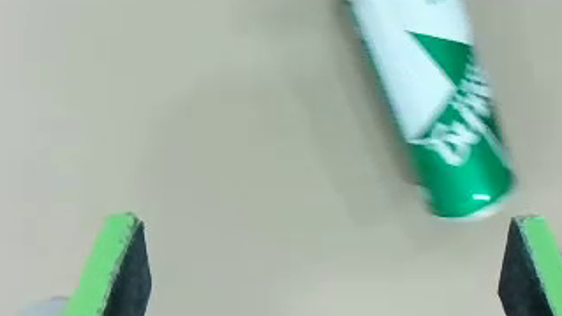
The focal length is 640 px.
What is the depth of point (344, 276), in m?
0.350
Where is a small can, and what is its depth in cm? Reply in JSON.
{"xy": [409, 13], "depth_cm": 29.8}
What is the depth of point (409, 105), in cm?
30.8
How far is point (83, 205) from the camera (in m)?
0.299
